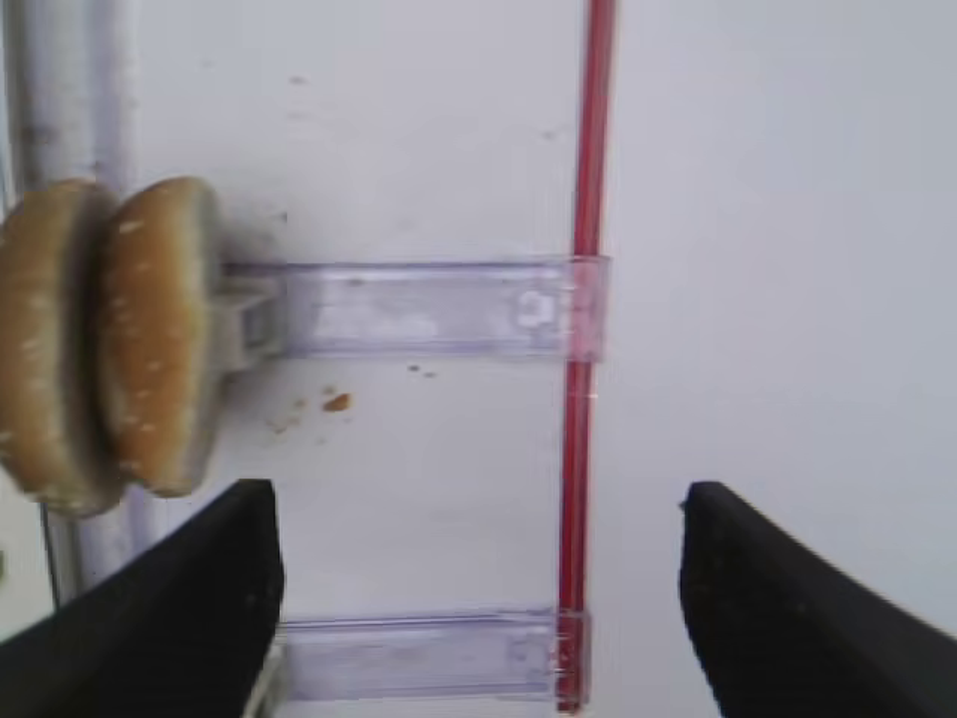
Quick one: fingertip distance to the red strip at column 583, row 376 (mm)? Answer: 155 mm
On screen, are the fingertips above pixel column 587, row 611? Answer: yes
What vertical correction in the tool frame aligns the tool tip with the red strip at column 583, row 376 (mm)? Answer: down 38 mm
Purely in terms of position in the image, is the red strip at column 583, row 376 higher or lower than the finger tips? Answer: higher
